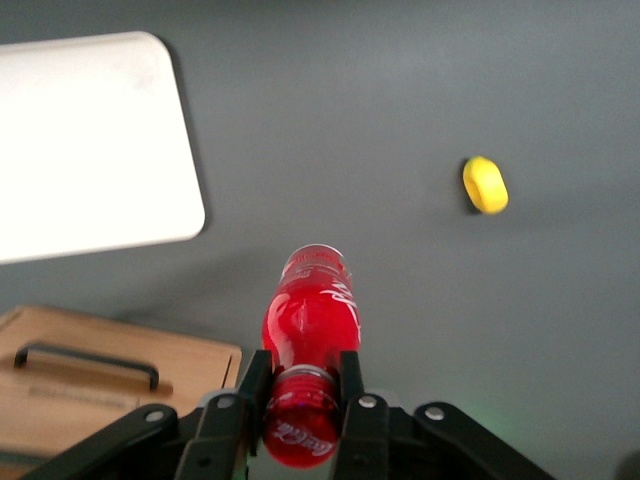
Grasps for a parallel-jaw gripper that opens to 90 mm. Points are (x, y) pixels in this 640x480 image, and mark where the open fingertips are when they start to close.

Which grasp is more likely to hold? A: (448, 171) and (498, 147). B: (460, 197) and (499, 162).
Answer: B

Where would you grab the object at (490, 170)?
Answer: [[462, 204], [499, 161]]

